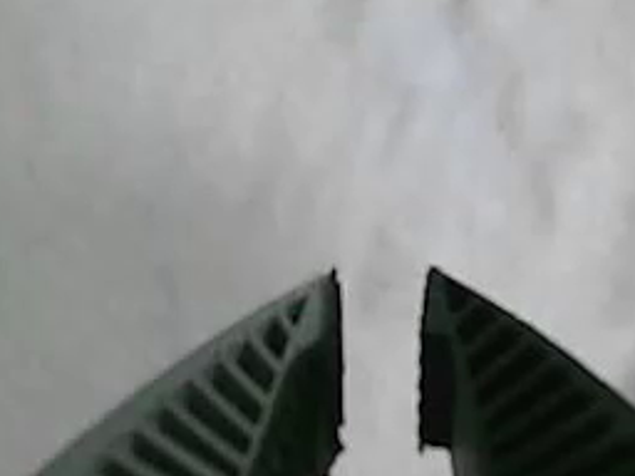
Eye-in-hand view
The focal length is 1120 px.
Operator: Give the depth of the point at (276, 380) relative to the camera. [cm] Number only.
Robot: 11.2
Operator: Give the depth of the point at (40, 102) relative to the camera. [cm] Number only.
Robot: 22.1
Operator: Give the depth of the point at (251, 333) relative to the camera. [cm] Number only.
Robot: 12.0
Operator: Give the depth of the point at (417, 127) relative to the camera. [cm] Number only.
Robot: 20.2
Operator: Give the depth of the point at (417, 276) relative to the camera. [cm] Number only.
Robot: 19.6
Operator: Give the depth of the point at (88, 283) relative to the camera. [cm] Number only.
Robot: 21.0
